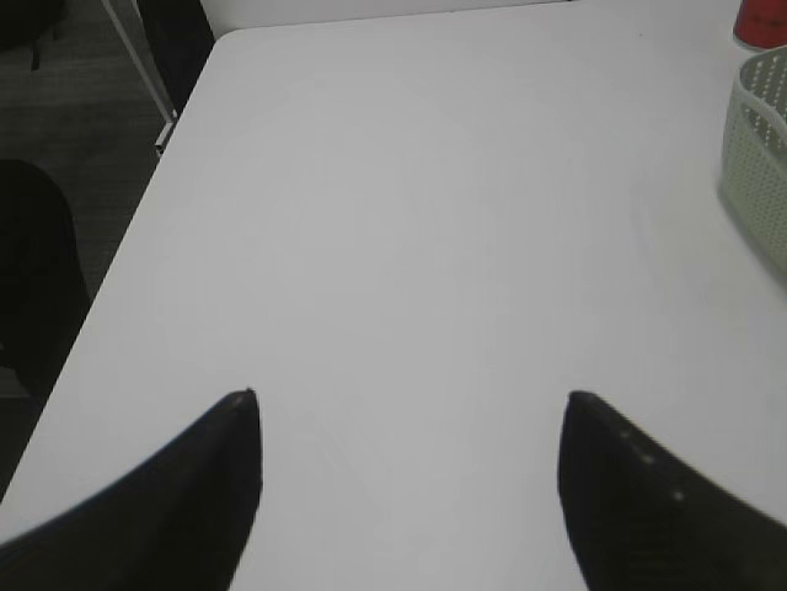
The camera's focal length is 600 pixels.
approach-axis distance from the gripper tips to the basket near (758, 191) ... 260 mm
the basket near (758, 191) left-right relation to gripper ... Right
